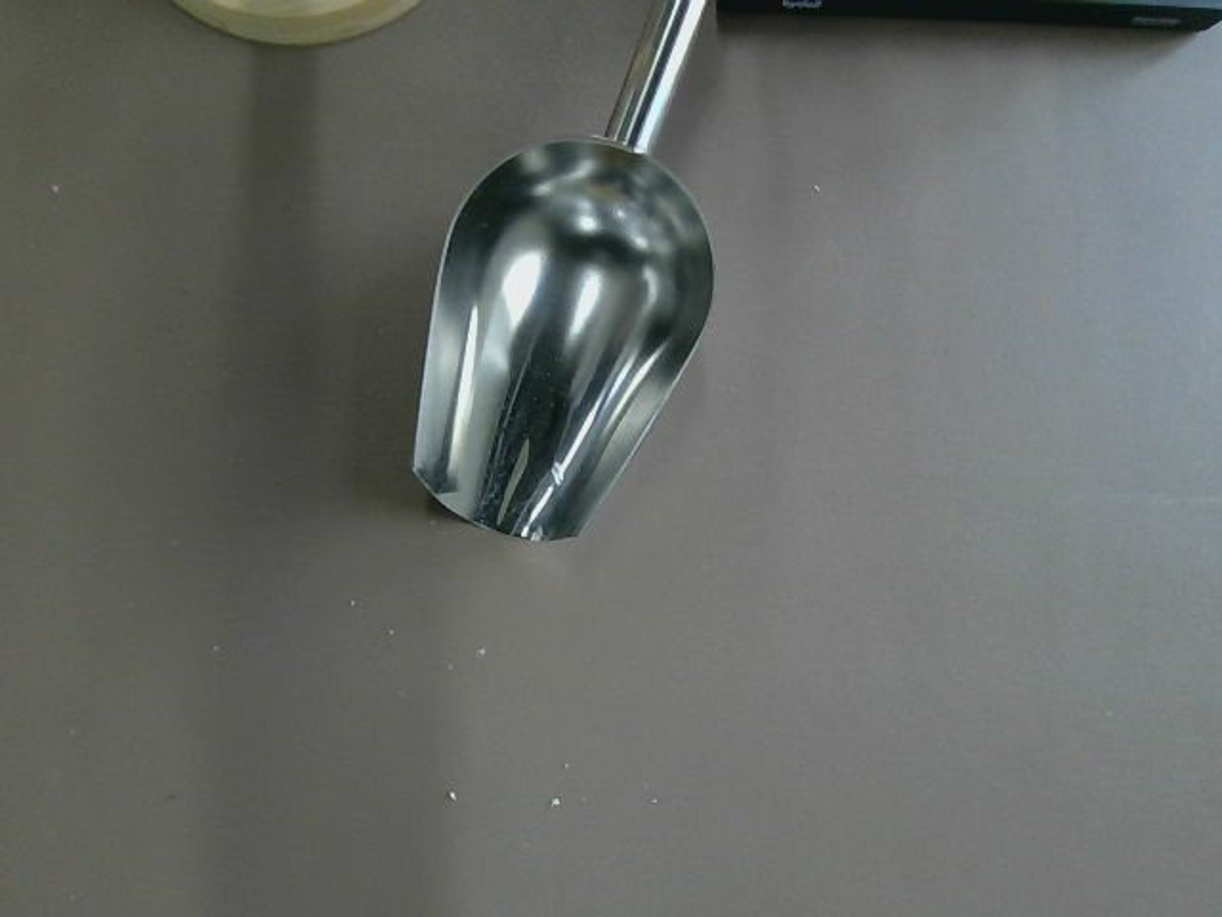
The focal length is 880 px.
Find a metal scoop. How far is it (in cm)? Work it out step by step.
Location: (575, 285)
Opposite edges: (451, 232), (711, 291)
Apparent size = sqrt((711 - 451)^2 + (291 - 232)^2) = 267 px
True size: about 9.4 cm
Depth = focal length * true size / apparent size = 880 * 9.4 / 267 = 31.0 cm
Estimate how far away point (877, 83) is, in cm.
36.0
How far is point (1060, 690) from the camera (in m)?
0.351
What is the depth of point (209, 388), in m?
0.343
